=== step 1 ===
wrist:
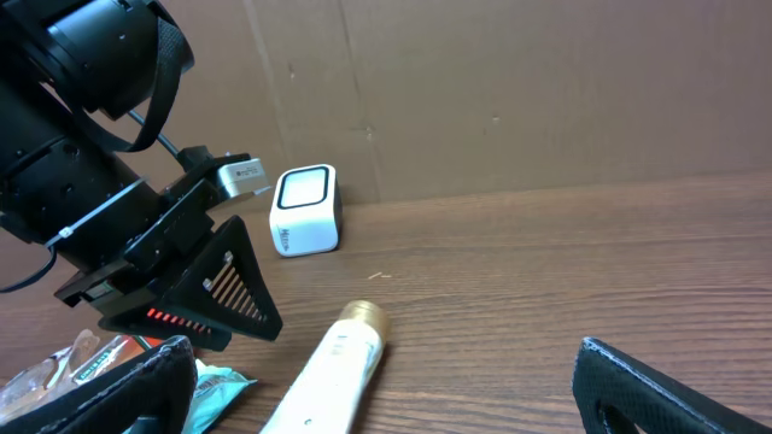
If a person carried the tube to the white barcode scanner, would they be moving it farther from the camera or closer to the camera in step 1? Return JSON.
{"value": "farther"}
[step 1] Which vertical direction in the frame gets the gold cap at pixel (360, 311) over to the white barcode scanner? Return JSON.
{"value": "up"}
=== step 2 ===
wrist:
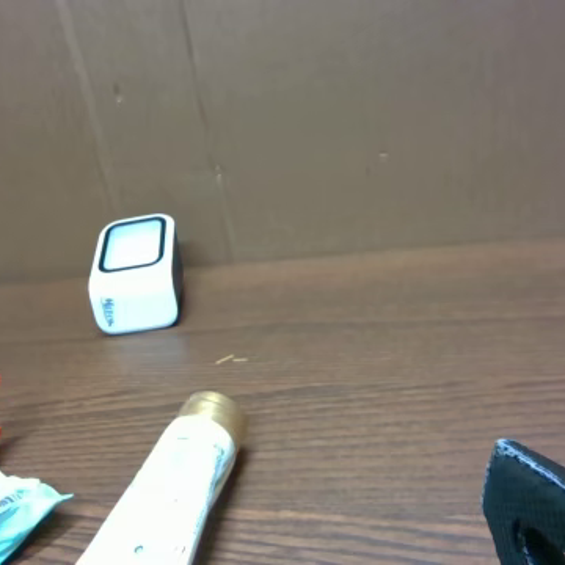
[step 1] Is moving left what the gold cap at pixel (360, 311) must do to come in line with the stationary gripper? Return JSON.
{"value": false}
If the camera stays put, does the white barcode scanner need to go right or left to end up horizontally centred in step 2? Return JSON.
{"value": "right"}
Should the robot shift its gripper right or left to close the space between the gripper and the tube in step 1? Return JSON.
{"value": "left"}
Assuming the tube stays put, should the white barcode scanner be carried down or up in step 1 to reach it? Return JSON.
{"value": "down"}
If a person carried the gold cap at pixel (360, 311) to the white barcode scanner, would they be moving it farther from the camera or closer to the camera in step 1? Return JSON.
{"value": "farther"}
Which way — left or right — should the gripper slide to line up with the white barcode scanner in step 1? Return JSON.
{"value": "left"}
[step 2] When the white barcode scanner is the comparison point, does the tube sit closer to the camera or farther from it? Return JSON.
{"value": "closer"}
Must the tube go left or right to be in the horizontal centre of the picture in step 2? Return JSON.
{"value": "right"}
